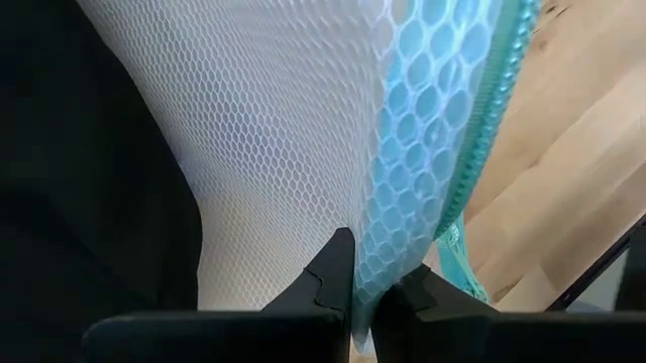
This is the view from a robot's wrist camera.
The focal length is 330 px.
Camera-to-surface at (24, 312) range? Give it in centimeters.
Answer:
12.3 cm
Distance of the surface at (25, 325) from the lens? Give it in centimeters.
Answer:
12.4 cm
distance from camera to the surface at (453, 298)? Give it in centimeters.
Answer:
6.1 cm
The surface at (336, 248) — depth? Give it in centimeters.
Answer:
8.6 cm
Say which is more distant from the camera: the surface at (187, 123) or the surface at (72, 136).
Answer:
The surface at (187, 123)
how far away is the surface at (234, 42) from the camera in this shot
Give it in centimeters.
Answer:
13.9 cm
